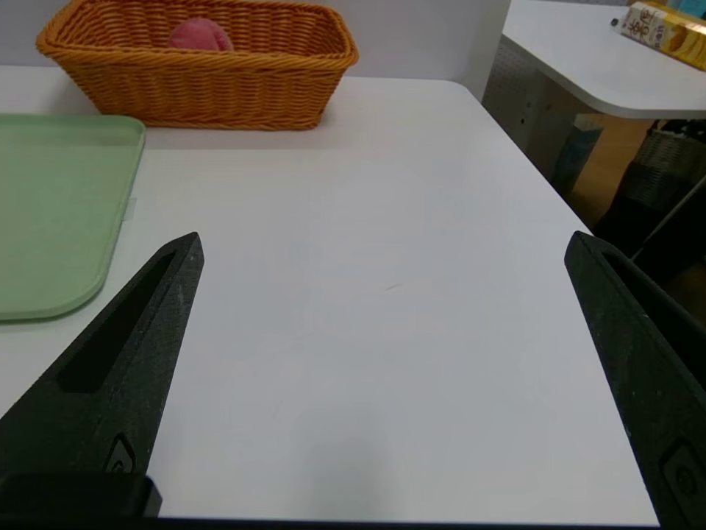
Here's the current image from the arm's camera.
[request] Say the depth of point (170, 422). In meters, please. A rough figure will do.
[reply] 0.25 m
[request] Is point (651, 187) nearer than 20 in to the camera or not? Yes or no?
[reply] no
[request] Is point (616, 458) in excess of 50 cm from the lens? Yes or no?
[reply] no
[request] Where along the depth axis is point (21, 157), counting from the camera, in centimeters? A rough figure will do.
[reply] 42 cm
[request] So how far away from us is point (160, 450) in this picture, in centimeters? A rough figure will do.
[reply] 24 cm
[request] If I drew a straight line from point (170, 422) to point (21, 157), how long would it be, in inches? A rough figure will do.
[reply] 12 in
